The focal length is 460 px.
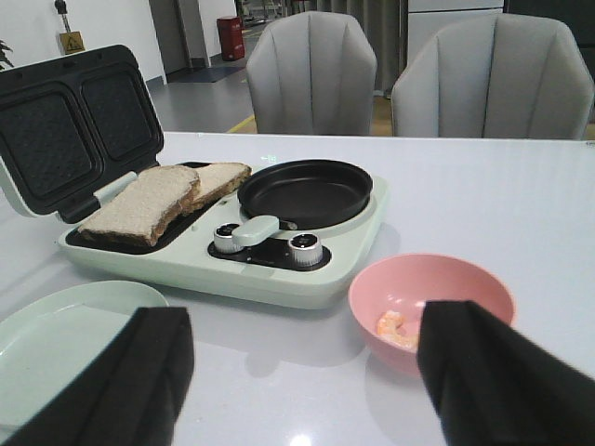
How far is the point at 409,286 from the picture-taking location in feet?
1.430

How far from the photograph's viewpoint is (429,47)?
4.112 feet

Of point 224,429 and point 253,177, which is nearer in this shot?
point 224,429

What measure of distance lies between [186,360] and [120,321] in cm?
41.2

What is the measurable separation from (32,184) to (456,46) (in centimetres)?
111.1

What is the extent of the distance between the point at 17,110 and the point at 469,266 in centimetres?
50.2

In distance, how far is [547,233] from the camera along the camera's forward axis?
22.01 inches

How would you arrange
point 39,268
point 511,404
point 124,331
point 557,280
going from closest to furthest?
point 511,404
point 124,331
point 557,280
point 39,268

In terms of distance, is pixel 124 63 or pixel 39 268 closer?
pixel 39 268

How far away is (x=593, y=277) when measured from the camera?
0.479m

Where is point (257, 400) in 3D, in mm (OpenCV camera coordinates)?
(-31, 156, 381)

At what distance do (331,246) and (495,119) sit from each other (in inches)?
38.54

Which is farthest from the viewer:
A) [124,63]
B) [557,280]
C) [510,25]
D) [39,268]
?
[510,25]

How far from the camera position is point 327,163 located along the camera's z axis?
61.6 centimetres

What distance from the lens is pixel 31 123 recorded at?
52.7 cm

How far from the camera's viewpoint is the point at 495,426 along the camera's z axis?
0.069 metres

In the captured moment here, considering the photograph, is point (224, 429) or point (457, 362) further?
point (224, 429)

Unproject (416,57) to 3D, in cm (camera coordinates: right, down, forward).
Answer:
(33.2, -42.6, 126.4)

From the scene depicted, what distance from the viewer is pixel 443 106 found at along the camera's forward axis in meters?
1.279

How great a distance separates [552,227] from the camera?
1.879 feet

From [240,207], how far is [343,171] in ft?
0.475

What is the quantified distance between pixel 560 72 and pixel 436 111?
0.990 feet

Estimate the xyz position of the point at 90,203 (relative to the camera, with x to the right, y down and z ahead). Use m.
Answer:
(-0.262, -0.012, 0.590)
